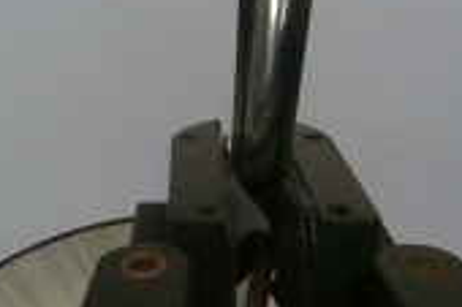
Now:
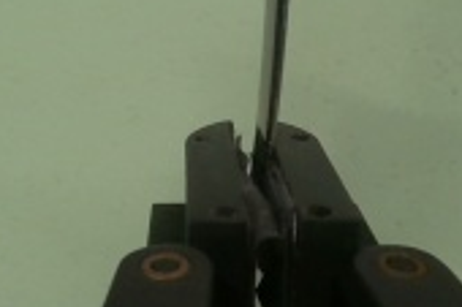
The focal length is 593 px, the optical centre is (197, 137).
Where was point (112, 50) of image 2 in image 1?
out of view
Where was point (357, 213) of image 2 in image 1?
on the gripper
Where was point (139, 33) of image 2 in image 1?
out of view
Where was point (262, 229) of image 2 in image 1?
on the gripper
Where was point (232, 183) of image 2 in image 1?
on the gripper
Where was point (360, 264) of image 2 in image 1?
on the gripper
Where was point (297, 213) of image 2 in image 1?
on the gripper
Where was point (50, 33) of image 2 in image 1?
out of view
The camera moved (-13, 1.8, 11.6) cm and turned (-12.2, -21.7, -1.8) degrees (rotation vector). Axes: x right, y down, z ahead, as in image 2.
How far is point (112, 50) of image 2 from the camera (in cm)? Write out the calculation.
Same point in image 1: out of view, so can't triangulate
Depth by eye ~ 16.2 cm
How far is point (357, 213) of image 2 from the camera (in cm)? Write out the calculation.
Same point in image 1: it moves with the camera, so can't triangulate
Depth by eye ~ 7.8 cm
